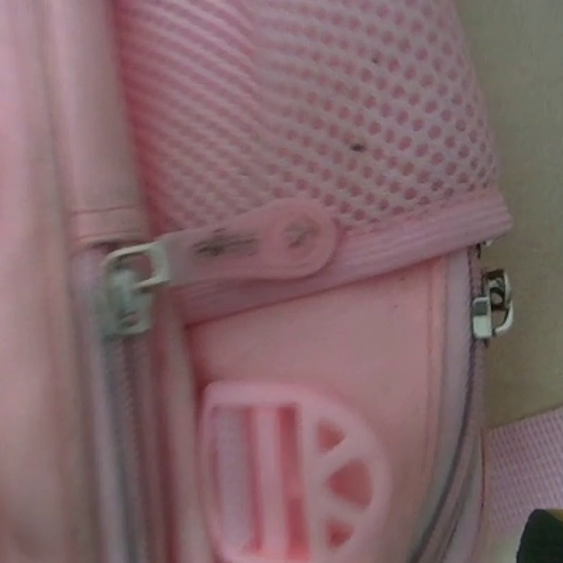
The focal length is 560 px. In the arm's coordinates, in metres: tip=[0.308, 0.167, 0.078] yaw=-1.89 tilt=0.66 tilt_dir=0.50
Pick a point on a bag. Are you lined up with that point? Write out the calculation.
Bag: at (194, 408)
Where the gripper would land, going straight down: (278, 511)
Error right in the image ≈ -0.018 m
Error up in the image ≈ 0.018 m
Image right, in the arm's axes = (cos(yaw), sin(yaw)) = (cos(-1.89), sin(-1.89)) = (-0.314, -0.949)
Image up, in the arm's axes = (-sin(yaw), cos(yaw)) = (0.949, -0.314)
Move = error right · image right + error up · image up = -0.018 · (-0.314, -0.949) + 0.018 · (0.949, -0.314) = (0.023, 0.011) m
New position = tip + move = (0.308, 0.167) + (0.023, 0.011) = (0.331, 0.178) m
Distance to move = √(0.023² + 0.011²) = 0.025 m
Lined up (within 0.02 m)? 0.025 ≥ 0.02, so no
